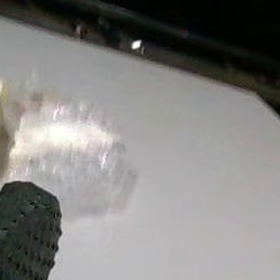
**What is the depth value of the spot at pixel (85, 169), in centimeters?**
Its depth is about 39.7 centimeters.

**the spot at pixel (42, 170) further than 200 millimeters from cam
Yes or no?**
Yes

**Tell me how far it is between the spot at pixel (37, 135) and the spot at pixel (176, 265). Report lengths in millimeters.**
About 162 millimeters, straight-line.

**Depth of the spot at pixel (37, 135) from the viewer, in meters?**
Its depth is about 0.408 meters.

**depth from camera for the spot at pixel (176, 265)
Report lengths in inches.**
14.0 inches from the camera.

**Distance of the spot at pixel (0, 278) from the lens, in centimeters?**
The depth is 7.0 centimeters.

